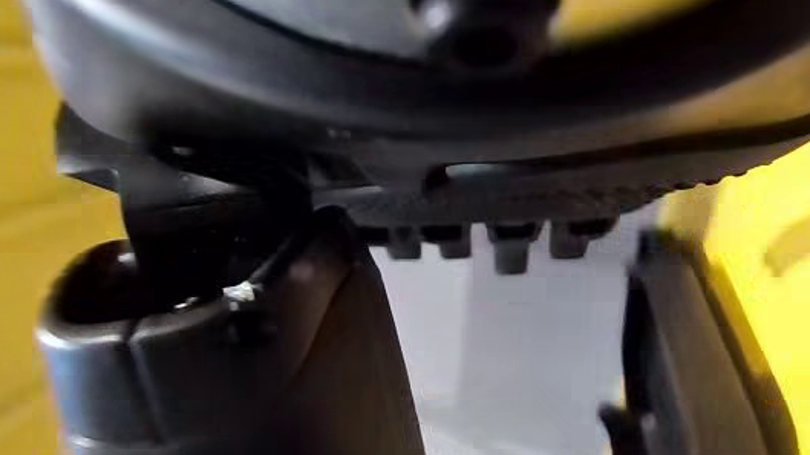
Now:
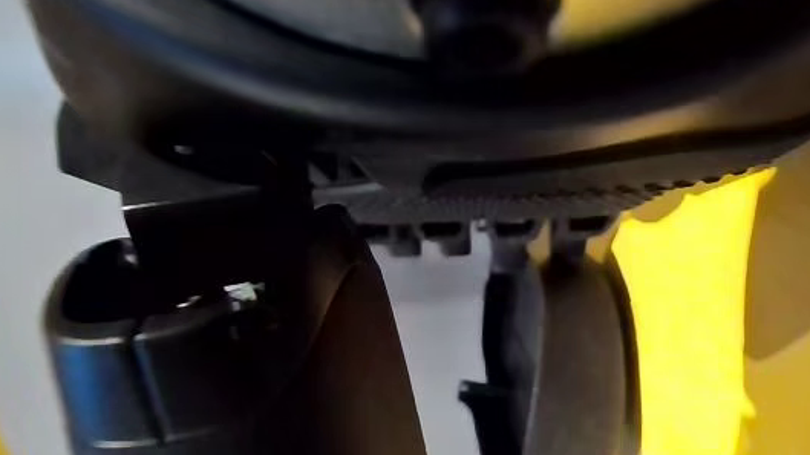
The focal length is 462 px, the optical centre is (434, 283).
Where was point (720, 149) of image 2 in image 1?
on the gripper
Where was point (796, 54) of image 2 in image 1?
on the gripper
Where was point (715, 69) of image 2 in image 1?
on the gripper
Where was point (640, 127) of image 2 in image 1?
on the gripper
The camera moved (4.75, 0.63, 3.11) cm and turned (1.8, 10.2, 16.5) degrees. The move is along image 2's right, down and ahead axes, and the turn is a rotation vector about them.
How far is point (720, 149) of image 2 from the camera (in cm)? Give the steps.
Match in image 1: it moves with the camera, so can't triangulate
Depth by eye ≈ 6.5 cm
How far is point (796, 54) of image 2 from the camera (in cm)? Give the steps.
Match in image 1: it moves with the camera, so can't triangulate
Depth by eye ≈ 5.6 cm
